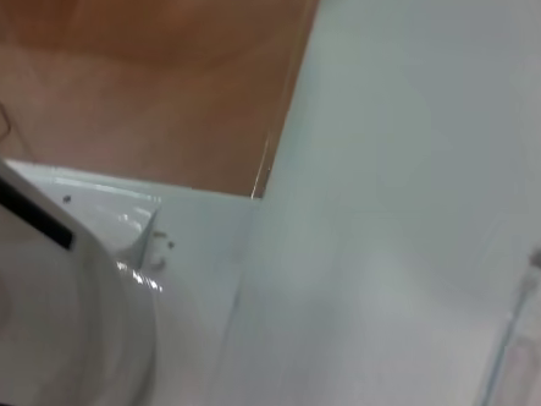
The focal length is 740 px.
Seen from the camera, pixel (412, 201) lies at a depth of 270 millimeters.
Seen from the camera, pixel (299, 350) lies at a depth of 260 millimeters.
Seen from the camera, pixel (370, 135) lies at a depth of 278 millimeters.
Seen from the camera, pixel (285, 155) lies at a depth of 284 millimeters.
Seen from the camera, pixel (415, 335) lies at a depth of 256 millimeters.
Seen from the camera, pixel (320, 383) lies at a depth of 255 millimeters.
